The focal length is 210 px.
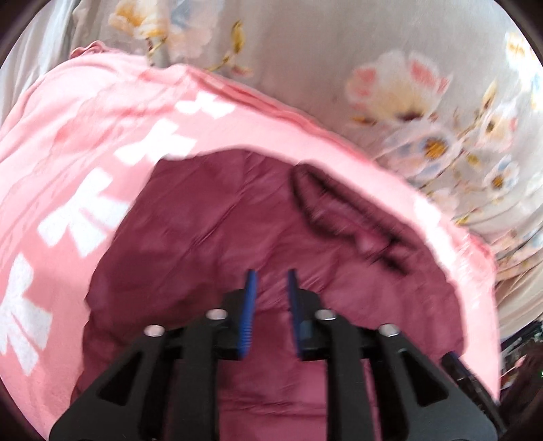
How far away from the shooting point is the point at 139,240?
15.2 centimetres

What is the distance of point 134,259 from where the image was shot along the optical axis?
0.470 feet

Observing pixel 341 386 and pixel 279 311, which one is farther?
pixel 279 311

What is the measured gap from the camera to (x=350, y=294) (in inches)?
7.82

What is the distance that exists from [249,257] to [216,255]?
0.099 feet

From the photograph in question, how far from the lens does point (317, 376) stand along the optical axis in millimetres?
132

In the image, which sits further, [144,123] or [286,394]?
[144,123]

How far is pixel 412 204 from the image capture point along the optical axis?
0.429 m

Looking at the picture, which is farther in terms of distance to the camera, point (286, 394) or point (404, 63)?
point (404, 63)

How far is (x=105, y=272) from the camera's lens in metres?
0.128

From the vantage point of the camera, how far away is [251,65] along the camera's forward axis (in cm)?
31.9

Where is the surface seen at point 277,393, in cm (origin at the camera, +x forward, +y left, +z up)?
(11.5, -0.5, -12.9)

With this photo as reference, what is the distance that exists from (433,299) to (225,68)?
0.555 metres

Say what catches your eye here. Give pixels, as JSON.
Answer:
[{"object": "pink blanket", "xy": [85, 118]}]

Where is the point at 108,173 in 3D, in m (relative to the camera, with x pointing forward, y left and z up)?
(0.196, 0.202, 0.057)

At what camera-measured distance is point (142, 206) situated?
16.5 centimetres

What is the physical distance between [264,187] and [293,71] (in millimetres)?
244

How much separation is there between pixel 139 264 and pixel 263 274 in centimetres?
10.8
